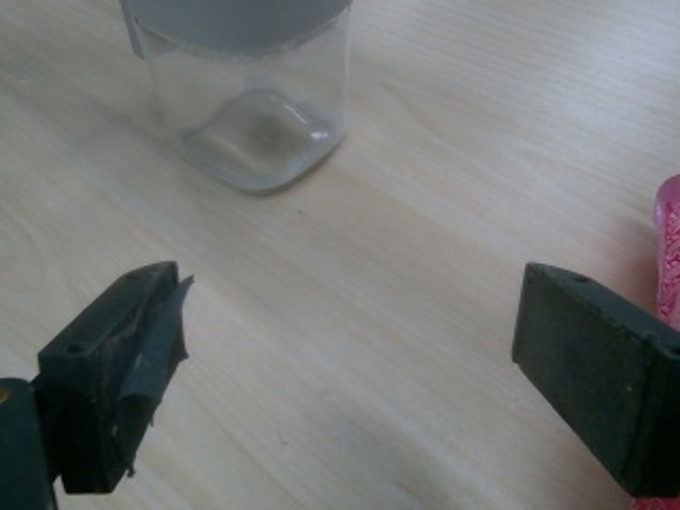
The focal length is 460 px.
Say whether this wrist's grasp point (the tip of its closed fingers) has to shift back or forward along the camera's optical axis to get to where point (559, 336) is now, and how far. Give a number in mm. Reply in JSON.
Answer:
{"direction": "back", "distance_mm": 25}

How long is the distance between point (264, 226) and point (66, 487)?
13.7 centimetres

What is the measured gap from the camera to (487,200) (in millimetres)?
209

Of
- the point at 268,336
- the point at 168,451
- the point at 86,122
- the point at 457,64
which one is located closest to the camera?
the point at 168,451

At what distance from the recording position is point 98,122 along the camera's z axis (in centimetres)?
23.2

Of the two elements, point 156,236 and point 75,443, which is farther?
point 156,236

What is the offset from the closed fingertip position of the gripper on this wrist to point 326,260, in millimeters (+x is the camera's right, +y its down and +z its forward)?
(-6, -4, 72)

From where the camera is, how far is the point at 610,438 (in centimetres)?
7.6

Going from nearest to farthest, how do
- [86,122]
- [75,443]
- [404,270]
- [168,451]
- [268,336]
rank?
1. [75,443]
2. [168,451]
3. [268,336]
4. [404,270]
5. [86,122]

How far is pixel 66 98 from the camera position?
24.4 centimetres

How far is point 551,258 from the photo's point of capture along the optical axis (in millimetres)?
191

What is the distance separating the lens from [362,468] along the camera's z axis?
0.14 m

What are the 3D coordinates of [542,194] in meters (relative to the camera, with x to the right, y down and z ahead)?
(0.090, -0.027, 0.213)

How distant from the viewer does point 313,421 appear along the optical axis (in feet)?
0.48

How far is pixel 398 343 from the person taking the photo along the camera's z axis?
0.541 ft

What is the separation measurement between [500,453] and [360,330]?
0.191ft

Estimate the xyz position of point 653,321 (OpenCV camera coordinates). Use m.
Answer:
(0.049, 0.010, 0.075)

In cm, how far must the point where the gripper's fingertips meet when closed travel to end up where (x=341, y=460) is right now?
6.2

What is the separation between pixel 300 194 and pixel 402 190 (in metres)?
0.05

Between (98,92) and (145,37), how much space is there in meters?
0.10

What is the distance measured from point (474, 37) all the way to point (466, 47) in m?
0.01

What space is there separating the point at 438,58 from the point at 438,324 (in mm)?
179

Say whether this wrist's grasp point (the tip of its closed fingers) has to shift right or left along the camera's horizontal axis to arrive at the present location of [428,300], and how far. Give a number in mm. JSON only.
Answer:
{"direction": "right", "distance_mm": 32}

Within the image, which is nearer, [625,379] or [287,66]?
[625,379]

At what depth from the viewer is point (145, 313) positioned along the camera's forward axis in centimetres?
8.0

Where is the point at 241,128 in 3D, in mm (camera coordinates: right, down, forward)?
(-45, -58, 208)

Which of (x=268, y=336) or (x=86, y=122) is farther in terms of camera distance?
(x=86, y=122)
